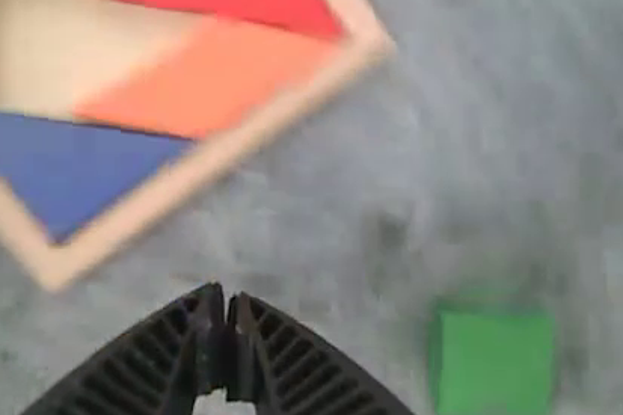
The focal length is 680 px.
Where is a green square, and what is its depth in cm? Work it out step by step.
Position in the image: (494, 361)
Edges: (427, 359), (555, 363)
Span in the image = √((555 − 427)² + (363 − 359)²) = 128 px
Physical span ≈ 4.0 cm
Depth = focal length × physical span / span in the image = 680 × 4.0 / 128 = 21.2 cm
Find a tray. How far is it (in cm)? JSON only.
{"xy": [62, 261], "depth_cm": 19.8}
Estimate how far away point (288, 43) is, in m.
0.20
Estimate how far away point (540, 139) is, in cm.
21.7
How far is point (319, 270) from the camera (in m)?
0.21
